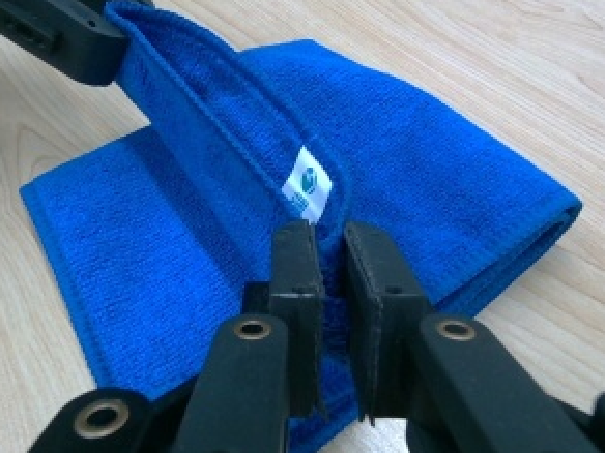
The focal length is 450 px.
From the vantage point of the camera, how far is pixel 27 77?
24.5 cm

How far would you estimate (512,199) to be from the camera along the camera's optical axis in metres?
0.144

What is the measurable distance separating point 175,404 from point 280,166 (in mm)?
79

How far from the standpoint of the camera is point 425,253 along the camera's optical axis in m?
0.137

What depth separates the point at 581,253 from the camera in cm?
16.4

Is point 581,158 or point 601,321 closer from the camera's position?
point 601,321

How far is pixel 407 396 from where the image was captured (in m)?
0.074

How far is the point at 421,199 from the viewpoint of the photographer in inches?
6.08

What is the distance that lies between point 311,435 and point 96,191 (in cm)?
12.4

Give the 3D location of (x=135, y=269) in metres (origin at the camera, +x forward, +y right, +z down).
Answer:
(0.153, -0.058, 0.015)

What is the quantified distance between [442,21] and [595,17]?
8.6 centimetres

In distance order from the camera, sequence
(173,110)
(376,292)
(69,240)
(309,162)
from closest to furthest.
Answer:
(376,292)
(309,162)
(173,110)
(69,240)

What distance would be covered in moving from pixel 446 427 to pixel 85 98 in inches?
9.29

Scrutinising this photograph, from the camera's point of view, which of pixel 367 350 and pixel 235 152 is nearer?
pixel 367 350

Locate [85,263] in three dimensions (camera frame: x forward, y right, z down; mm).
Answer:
(154, -76, 13)

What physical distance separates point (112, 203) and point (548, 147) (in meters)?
0.182

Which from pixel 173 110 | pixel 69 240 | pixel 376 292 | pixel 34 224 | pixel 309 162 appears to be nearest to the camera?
pixel 376 292

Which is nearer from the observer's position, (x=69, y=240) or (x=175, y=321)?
(x=175, y=321)

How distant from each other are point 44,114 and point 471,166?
0.204m

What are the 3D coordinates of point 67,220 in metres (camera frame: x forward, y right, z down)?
(0.164, -0.088, -0.002)

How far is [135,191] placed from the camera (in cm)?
17.3

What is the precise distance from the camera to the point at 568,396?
0.134 metres

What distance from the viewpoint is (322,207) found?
111 millimetres
